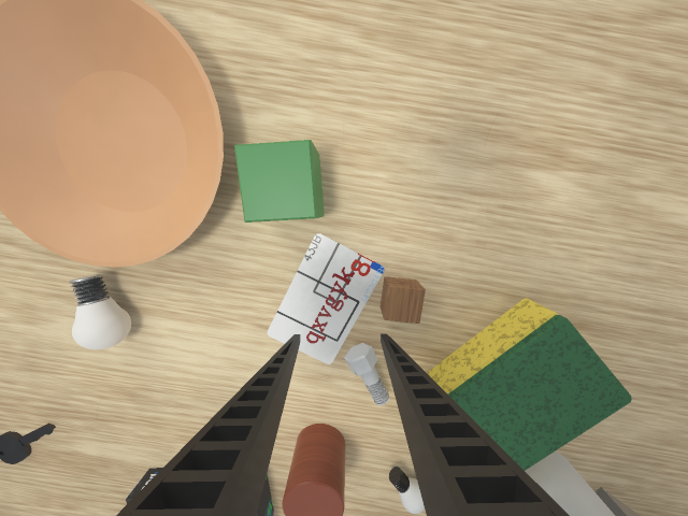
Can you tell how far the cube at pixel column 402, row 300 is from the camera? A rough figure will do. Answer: 16 centimetres
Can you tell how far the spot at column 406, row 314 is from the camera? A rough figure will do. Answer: 16 centimetres
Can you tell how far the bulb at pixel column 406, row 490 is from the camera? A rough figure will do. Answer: 19 centimetres
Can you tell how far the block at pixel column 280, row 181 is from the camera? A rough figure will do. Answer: 13 centimetres
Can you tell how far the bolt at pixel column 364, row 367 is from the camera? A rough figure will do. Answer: 17 centimetres
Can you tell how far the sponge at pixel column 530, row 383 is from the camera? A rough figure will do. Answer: 15 centimetres
